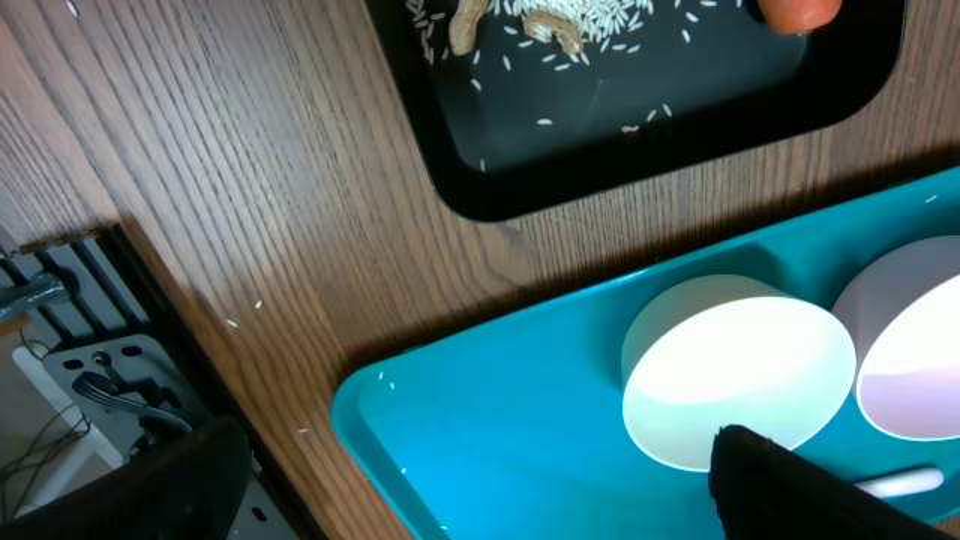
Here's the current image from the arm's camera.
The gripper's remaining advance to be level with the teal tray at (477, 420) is 17.8cm.
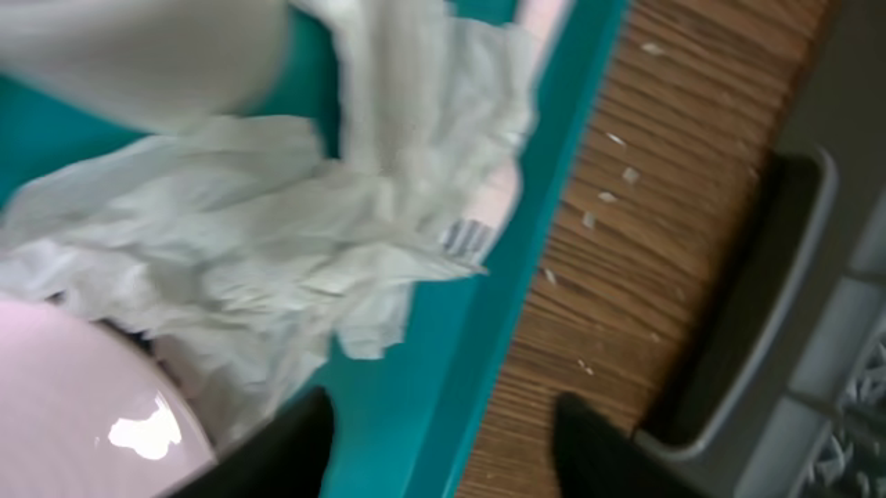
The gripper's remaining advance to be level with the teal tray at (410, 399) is 7.4cm.
